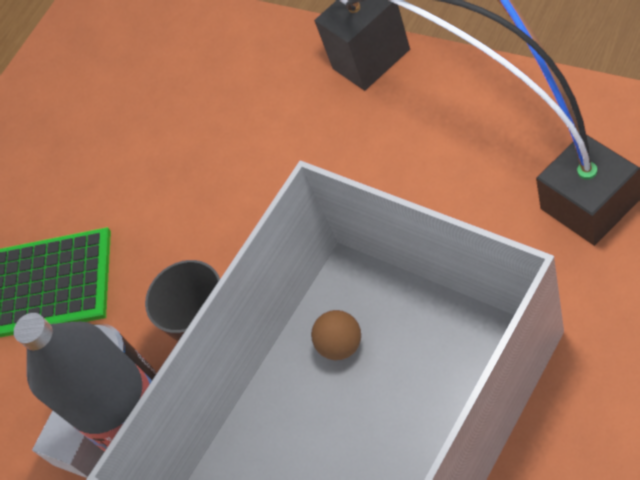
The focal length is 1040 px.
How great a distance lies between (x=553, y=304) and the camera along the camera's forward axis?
3.483ft

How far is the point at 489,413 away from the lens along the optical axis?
100.2 cm

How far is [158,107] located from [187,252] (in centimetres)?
25.3

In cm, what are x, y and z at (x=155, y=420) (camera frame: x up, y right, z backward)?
(-18.4, -16.8, -106.3)

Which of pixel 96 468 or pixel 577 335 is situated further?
pixel 577 335

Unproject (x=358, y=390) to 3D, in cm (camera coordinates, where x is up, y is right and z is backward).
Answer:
(-16.8, 4.3, -116.5)

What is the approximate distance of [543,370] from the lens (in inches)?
44.22

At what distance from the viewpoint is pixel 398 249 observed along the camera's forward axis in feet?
3.882

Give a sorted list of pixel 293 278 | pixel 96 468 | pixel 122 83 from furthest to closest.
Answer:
pixel 122 83 → pixel 293 278 → pixel 96 468

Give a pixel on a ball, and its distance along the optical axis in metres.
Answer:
[336,335], 1.147 metres

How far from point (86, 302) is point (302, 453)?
35.3 cm

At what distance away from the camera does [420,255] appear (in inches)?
45.78

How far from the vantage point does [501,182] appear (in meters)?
1.258

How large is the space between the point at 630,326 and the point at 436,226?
24.6cm

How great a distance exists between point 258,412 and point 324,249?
8.24 inches

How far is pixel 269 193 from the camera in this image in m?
1.339

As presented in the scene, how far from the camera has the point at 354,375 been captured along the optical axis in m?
1.175
